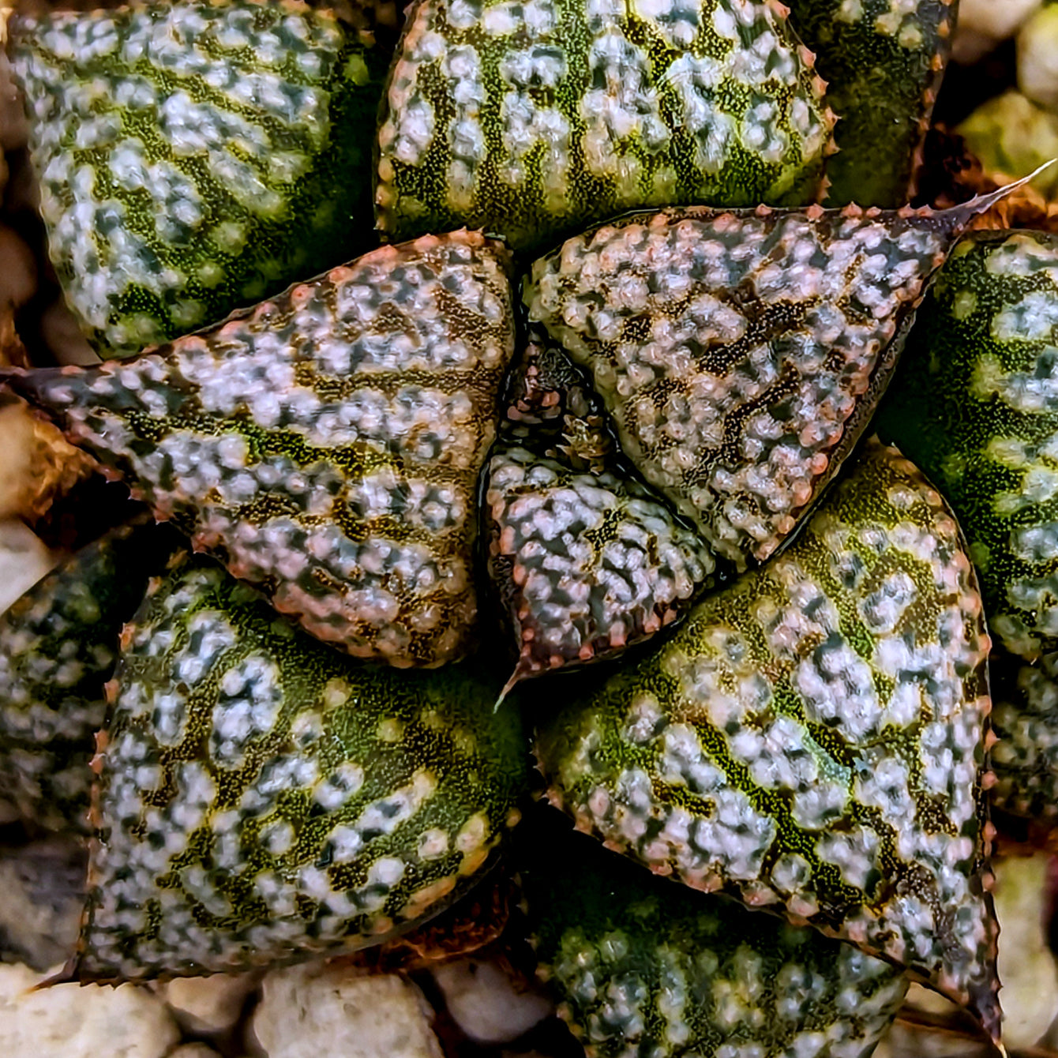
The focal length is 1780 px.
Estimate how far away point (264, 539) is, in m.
0.064
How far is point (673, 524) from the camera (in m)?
0.067
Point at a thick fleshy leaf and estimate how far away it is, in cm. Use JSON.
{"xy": [817, 735], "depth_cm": 6.5}
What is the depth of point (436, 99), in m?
0.066
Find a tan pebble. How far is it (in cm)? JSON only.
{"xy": [489, 1001], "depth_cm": 8.2}
